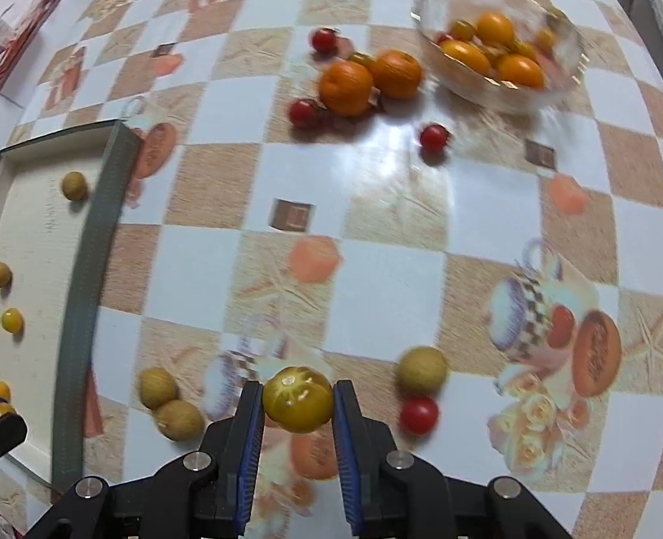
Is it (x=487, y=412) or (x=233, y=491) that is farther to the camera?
(x=487, y=412)

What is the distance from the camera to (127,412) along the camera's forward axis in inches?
8.13

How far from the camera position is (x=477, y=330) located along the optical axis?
0.19 metres

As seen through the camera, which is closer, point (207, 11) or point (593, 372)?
point (593, 372)

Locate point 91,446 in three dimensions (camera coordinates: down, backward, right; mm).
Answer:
(132, -204, -181)

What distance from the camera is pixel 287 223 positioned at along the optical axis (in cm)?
22.1

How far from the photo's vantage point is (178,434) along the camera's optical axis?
177 millimetres

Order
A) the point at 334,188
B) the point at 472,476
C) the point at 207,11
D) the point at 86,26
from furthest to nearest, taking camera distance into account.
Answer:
the point at 86,26, the point at 207,11, the point at 334,188, the point at 472,476

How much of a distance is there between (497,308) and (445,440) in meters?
0.08

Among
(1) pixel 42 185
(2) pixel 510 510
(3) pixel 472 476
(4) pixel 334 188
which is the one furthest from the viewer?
(1) pixel 42 185

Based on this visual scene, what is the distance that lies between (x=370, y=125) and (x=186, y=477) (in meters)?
0.23

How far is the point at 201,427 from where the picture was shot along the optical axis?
0.19 m

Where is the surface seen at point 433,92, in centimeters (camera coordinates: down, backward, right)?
(-12.7, -23.0, 7.5)

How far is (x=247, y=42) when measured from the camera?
26.7 centimetres

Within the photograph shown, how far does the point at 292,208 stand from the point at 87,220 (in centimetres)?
14.5

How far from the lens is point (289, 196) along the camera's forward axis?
0.23m

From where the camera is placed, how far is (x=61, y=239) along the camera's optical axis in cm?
24.3

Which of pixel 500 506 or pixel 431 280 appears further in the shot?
pixel 431 280

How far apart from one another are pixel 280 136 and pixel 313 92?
44mm

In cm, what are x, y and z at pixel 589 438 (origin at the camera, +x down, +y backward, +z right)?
(9.7, -16.2, 16.4)

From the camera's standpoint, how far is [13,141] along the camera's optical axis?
0.975 ft

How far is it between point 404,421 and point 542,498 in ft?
0.36

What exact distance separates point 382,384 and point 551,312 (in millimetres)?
111
